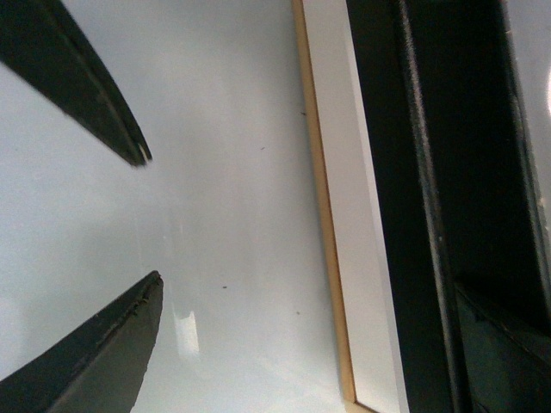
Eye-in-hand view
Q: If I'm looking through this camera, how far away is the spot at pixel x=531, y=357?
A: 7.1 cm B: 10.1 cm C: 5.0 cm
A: A: 7.1 cm
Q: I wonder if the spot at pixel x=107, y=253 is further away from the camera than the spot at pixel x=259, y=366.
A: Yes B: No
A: B: No
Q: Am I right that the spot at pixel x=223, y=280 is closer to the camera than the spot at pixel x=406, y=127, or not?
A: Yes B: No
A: B: No
